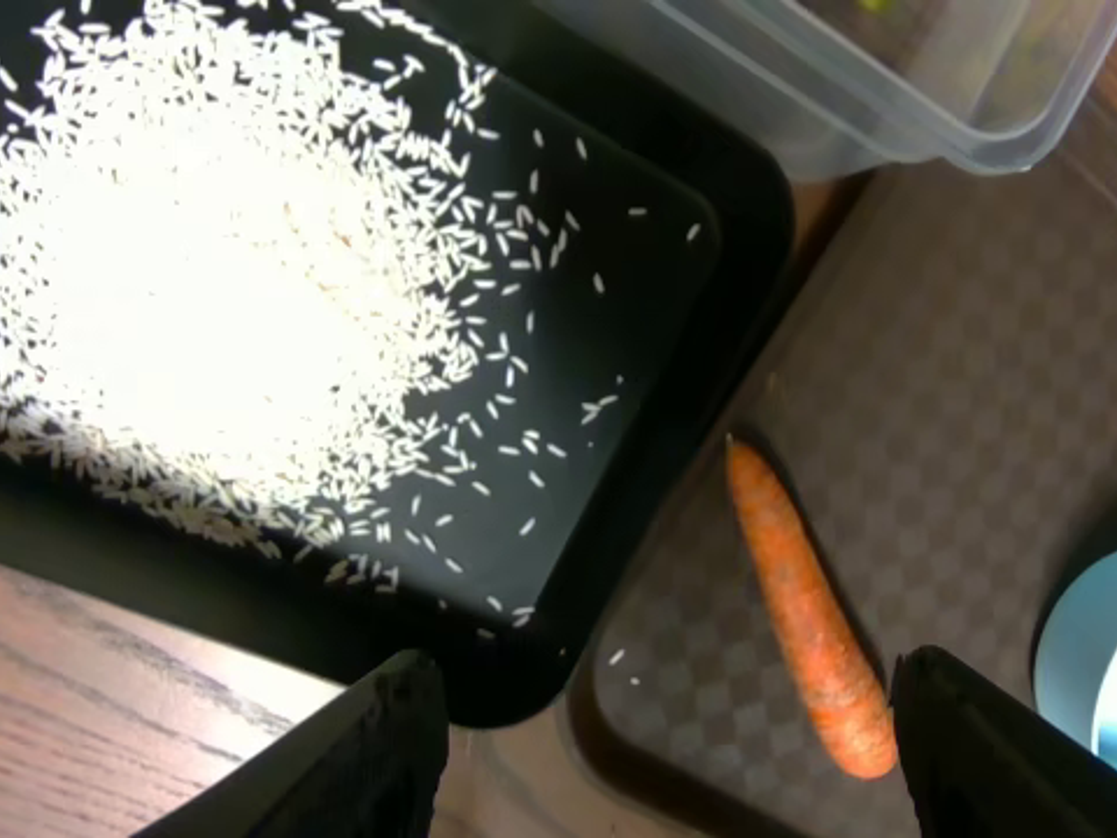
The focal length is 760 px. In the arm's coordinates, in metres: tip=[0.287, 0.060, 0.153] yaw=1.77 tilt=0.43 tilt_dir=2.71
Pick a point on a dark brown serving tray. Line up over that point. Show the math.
Dark brown serving tray: pixel (1048, 392)
Spot straight below the gripper: (534, 468)
Gap right in the picture ~ 0.198 m
Gap up in the picture ~ 0.023 m
Picture right, in the arm's axes = (cos(yaw), sin(yaw)) = (cos(1.77), sin(1.77)) = (-0.198, 0.980)
Picture up, in the arm's axes = (-sin(yaw), cos(yaw)) = (-0.980, -0.198)
Move = gap right * picture right + gap up * picture up = 0.198 * (-0.198, 0.980) + 0.023 * (-0.980, -0.198) = (-0.062, 0.189) m
New position = tip + move = (0.287, 0.060) + (-0.062, 0.189) = (0.225, 0.249) m
Distance to move = sqrt((-0.062)**2 + 0.189**2) = 0.199 m
Lined up before moving (within 0.02 m)? 0.199 >= 0.02, so no
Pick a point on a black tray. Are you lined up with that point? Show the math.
Black tray: pixel (24, 520)
Spot straight below the gripper: (534, 468)
Gap right in the picture ~ -0.142 m
Gap up in the picture ~ -0.009 m
Picture right, in the arm's axes = (cos(yaw), sin(yaw)) = (cos(1.77), sin(1.77)) = (-0.198, 0.980)
Picture up, in the arm's axes = (-sin(yaw), cos(yaw)) = (-0.980, -0.198)
Move = gap right * picture right + gap up * picture up = -0.142 * (-0.198, 0.980) + (-0.009) * (-0.980, -0.198) = (0.037, -0.137) m
New position = tip + move = (0.287, 0.060) + (0.037, -0.137) = (0.324, -0.077) m
Distance to move = sqrt(0.037**2 + (-0.137)**2) = 0.142 m
Lined up (within 0.02 m)? 0.142 >= 0.02, so no
